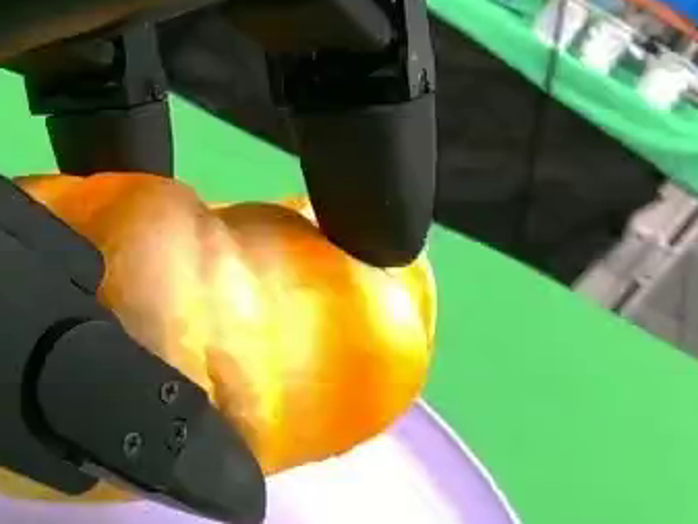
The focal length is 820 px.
From the viewpoint of this photo, the spot at column 243, row 79 is 37.7 inches away.
The spot at column 498, row 220 appears at a camera distance of 40.5 inches.
As the crow flies, the spot at column 212, row 473 to the spot at column 243, row 79 is 34.4 inches.
Depth comparison of the spot at column 612, row 152 and the spot at column 212, row 473: the farther is the spot at column 612, row 152.
Behind the spot at column 512, row 518, at a greater camera distance, sits the spot at column 568, row 139, by 26.8 inches.
